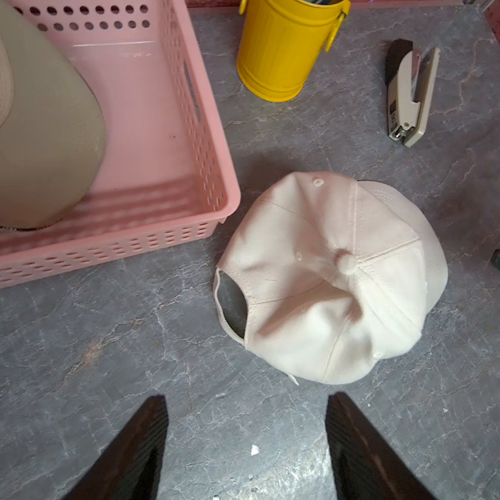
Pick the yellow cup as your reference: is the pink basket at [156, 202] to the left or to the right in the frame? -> left
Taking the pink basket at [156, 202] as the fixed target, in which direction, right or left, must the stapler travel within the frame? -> left
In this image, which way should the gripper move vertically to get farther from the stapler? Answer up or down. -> down
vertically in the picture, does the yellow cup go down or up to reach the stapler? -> down
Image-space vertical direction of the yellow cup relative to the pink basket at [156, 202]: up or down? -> up
